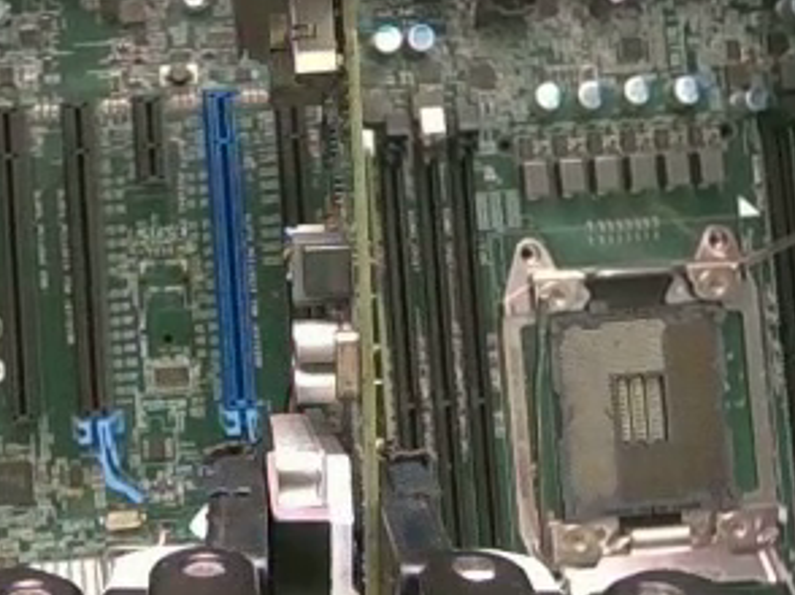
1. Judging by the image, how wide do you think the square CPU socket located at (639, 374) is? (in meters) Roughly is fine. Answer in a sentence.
The true width of the square CPU socket located at (639, 374) is 0.05 m.
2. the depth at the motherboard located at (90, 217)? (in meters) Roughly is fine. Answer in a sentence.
Relative to the camera, the motherboard located at (90, 217) sits at a depth of 0.30 m.
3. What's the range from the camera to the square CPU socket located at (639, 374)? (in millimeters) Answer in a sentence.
The camera sees the square CPU socket located at (639, 374) at a depth of 306 mm.
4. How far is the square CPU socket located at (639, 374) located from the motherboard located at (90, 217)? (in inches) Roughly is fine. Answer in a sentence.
The square CPU socket located at (639, 374) and the motherboard located at (90, 217) are 6 in apart.
